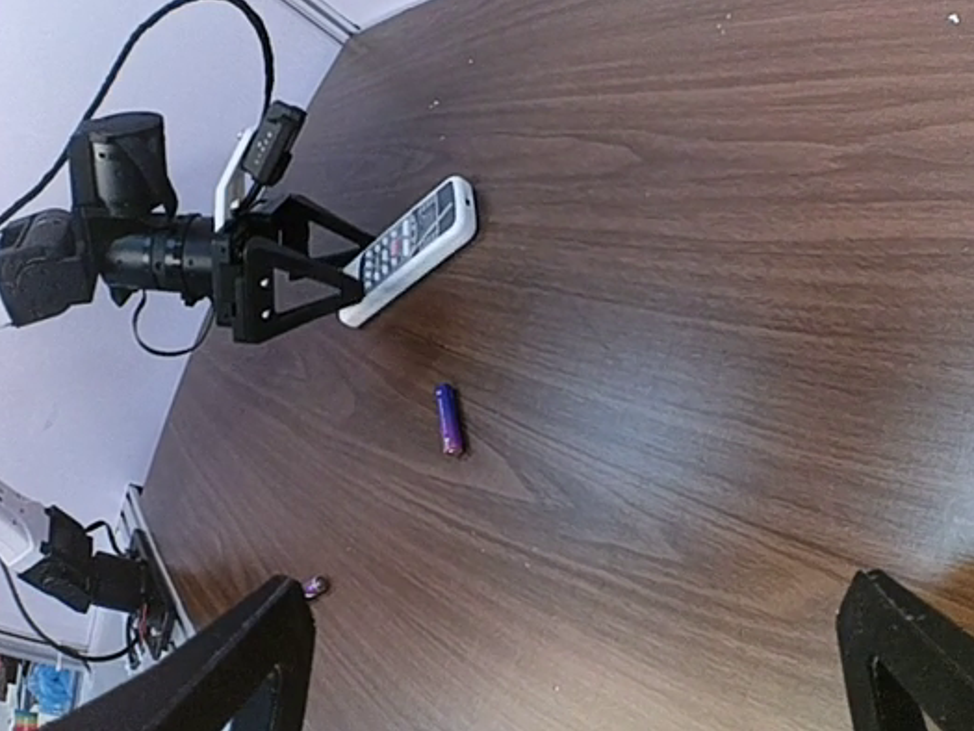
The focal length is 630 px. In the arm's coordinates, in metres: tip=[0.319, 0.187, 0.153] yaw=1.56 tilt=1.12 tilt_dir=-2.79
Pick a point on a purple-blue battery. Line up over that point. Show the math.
Purple-blue battery: pixel (444, 396)
Going straight down, the gripper lands at: (822, 619)
Gap right in the picture: about -0.185 m
Gap up in the picture: about 0.136 m
Picture right, in the arm's axes = (cos(yaw), sin(yaw)) = (cos(1.56), sin(1.56)) = (0.011, 1.000)
Picture up, in the arm's axes = (-sin(yaw), cos(yaw)) = (-1.000, 0.011)
Move = gap right * picture right + gap up * picture up = -0.185 * (0.011, 1.000) + 0.136 * (-1.000, 0.011) = (-0.138, -0.184) m
New position = tip + move = (0.319, 0.187) + (-0.138, -0.184) = (0.181, 0.003) m
Distance to move = sqrt((-0.138)^2 + (-0.184)^2) = 0.230 m
Already lined up (within 0.02 m)? 0.230 >= 0.02, so no
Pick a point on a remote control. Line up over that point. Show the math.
Remote control: pixel (436, 229)
Going straight down, the gripper lands at: (822, 619)
Gap right in the picture: about -0.196 m
Gap up in the picture: about 0.253 m
Picture right, in the arm's axes = (cos(yaw), sin(yaw)) = (cos(1.56), sin(1.56)) = (0.011, 1.000)
Picture up, in the arm's axes = (-sin(yaw), cos(yaw)) = (-1.000, 0.011)
Move = gap right * picture right + gap up * picture up = -0.196 * (0.011, 1.000) + 0.253 * (-1.000, 0.011) = (-0.255, -0.193) m
New position = tip + move = (0.319, 0.187) + (-0.255, -0.193) = (0.064, -0.006) m
Distance to move = sqrt((-0.255)^2 + (-0.193)^2) = 0.320 m
Already lined up (within 0.02 m)? 0.320 >= 0.02, so no
